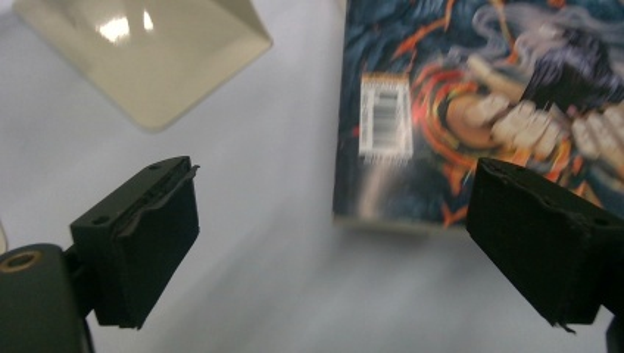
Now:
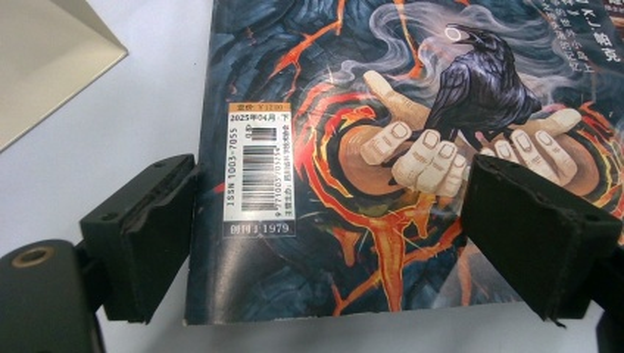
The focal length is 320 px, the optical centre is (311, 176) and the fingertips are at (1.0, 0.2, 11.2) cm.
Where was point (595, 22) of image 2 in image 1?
out of view
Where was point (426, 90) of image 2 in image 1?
[521, 73]
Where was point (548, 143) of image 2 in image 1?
out of view
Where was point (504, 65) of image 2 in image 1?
[597, 57]
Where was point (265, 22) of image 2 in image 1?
[388, 18]
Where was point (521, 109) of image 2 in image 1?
[615, 92]
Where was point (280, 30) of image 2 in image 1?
[399, 24]
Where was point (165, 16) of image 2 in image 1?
[300, 19]
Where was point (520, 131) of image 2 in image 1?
[613, 109]
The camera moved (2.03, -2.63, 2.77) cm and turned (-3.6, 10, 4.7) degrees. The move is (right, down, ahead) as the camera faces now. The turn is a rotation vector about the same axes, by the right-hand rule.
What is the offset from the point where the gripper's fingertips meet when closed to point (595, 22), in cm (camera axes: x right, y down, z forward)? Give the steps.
Same point in image 1: out of view, so can't triangulate
Depth by eye ≈ 14.5 cm
Right of the camera = (x − centre x) × depth ÷ focal length = (595 − 311) × 14.5 ÷ 320 = 12.9 cm
Down from the camera = (y − centre y) × depth ÷ focal length = (22 − 176) × 14.5 ÷ 320 = -7.0 cm
From the fingertips = (right, down, depth) − fingertips = (12.9, -7.0, 14.5) − (1.0, 0.2, 11.2) = (11.9, -7.2, 3.3) cm
If I closed now, would that point be between the fingertips? no
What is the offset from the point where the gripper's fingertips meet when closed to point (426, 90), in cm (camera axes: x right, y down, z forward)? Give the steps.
Same point in image 1: (521, 73)
Lens distortion: small
Corrected for the turn = (521, 73) rotated by (3.6, -10, -4.7) degrees = (443, 47)
Shift in y = 47 − 90 = -43 px
Pixels from centre = 47 − 176 = -129 px
Depth = (focal length × move down − pixels from centre × move ahead) ÷ shift = (320 × (-2.63) − (-129) × 2.77) ÷ (-43) = (-841.6 − (-357.33)) ÷ (-43) = -484.27 ÷ (-43) = 11.3 cm
Right of the camera = (x − centre x) × depth ÷ focal length = (426 − 311) × 11.3 ÷ 320 = 4.1 cm
Down from the camera = (y − centre y) × depth ÷ focal length = (90 − 176) × 11.3 ÷ 320 = -3.0 cm
From the fingertips = (right, down, depth) − fingertips = (4.1, -3.0, 11.3) − (1.0, 0.2, 11.2) = (3.1, -3.2, 0.1) cm
If I closed now, would that point be between the fingertips? no
